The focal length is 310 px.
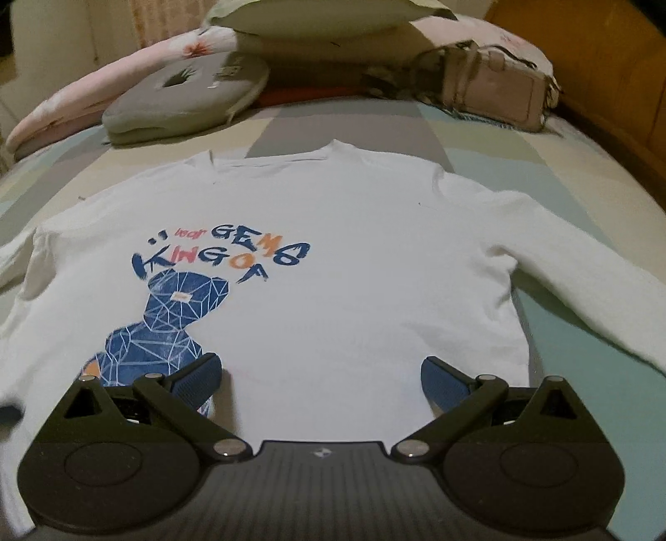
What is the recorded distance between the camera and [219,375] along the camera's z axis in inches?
5.26

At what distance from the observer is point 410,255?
203 millimetres

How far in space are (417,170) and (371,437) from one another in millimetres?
244

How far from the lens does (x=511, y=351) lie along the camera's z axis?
146 mm

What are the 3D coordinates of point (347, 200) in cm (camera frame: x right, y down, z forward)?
(2.0, -7.1, 25.2)

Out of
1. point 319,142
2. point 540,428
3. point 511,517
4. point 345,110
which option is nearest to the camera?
point 511,517

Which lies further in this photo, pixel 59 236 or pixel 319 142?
pixel 319 142

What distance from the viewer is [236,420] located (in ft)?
0.45

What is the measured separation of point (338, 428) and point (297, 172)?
24.1 centimetres

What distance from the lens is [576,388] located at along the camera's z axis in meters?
0.13

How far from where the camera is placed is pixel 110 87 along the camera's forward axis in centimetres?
56.9

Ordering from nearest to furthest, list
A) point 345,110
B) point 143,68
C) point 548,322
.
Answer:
point 548,322 → point 345,110 → point 143,68

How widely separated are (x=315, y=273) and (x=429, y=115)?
1.340 ft

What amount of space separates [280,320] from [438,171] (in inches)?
8.62

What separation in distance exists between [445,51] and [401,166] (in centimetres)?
39.9

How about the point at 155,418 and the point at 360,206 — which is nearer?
the point at 155,418

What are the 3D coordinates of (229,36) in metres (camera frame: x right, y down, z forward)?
(-0.213, -0.565, 0.511)

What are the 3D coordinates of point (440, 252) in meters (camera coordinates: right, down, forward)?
(0.080, -0.023, 0.201)

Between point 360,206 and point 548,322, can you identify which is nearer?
point 548,322

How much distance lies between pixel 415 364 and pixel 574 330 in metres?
0.12

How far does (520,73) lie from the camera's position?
0.38 meters

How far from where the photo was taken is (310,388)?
0.15 m

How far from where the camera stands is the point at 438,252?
0.658 ft
